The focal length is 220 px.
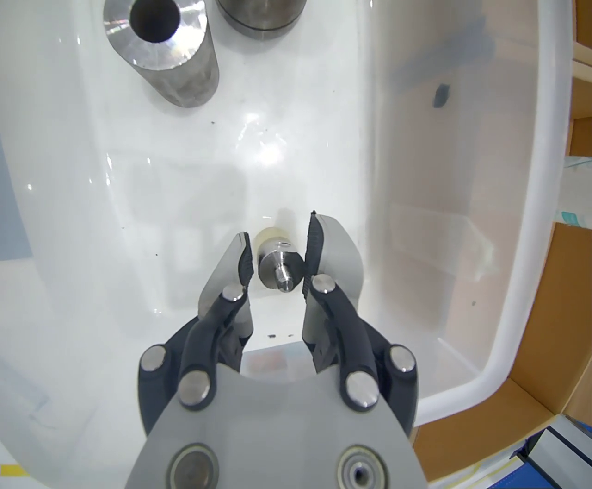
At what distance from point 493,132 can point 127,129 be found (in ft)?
0.573

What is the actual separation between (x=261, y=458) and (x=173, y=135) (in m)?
0.149

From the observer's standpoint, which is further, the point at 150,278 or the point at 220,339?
the point at 150,278

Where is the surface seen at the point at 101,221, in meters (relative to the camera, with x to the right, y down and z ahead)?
(-0.116, -0.009, 0.132)

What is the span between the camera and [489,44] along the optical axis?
69 mm

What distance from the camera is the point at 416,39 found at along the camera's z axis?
0.098m

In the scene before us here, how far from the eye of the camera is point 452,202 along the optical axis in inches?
3.82

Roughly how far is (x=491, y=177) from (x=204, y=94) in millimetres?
139

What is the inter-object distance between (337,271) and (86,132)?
15.7cm

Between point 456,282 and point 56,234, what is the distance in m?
0.222

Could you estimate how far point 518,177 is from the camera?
6.9 cm

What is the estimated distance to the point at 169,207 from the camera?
0.455 ft

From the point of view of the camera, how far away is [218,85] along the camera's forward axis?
12.5 cm

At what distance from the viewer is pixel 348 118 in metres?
0.142

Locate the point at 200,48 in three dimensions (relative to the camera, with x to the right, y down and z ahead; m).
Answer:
(-0.034, -0.071, 0.081)

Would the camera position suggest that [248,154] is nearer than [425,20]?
No

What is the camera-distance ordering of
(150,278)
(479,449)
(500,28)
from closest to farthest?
(500,28) → (150,278) → (479,449)

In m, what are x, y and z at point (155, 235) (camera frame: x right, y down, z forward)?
(-0.087, 0.000, 0.141)

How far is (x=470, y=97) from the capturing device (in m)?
0.080

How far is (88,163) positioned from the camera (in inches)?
4.83

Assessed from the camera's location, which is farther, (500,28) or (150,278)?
(150,278)

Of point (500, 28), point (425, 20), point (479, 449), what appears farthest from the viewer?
point (479, 449)

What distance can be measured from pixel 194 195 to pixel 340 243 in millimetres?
95
